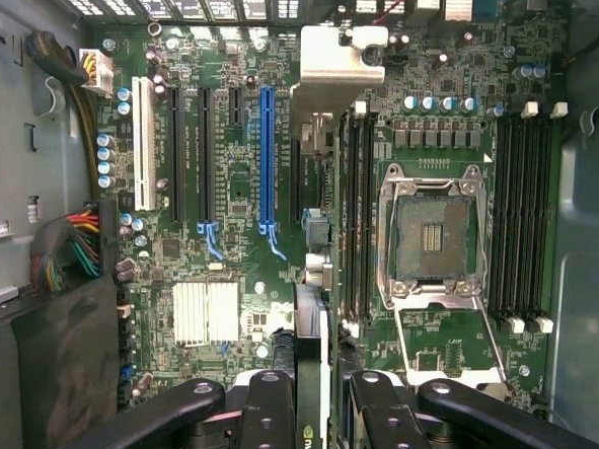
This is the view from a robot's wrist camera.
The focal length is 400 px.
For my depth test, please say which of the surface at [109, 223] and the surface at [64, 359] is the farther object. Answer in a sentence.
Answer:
Depth comparison of the surface at [109, 223] and the surface at [64, 359]: the farther is the surface at [109, 223].
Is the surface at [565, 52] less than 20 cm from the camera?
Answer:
no
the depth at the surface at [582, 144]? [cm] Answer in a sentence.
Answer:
The surface at [582, 144] appears at a camera distance of 26.8 cm.
